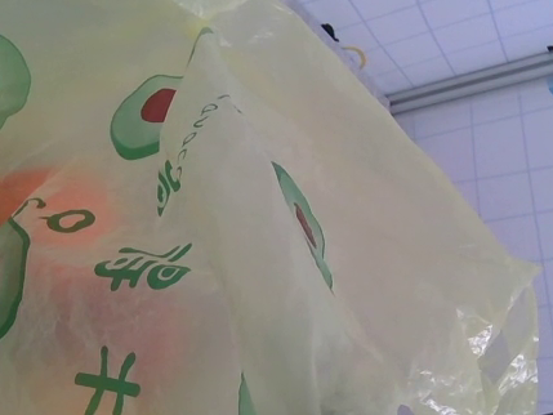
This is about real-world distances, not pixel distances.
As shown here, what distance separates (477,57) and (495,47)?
33 mm

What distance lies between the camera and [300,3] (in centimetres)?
62.8

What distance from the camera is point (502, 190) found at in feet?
2.582

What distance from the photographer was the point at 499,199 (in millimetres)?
787

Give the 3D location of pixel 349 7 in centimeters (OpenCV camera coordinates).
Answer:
(9.2, -24.9, 64.5)

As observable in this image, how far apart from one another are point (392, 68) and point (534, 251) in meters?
0.360

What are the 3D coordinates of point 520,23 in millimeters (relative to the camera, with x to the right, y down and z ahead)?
(336, -253, 691)

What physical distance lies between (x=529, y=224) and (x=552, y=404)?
27.1 cm

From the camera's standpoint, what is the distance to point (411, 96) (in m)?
0.866

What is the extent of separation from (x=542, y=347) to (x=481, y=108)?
1.287 ft

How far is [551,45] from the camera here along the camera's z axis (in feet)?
2.456

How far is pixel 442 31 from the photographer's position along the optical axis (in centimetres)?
70.3

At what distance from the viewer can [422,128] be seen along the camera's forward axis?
2.859 feet

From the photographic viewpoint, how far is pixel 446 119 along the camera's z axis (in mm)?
852

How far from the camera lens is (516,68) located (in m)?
0.783

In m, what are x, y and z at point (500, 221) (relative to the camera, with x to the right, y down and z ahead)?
(0.356, 0.021, 0.779)
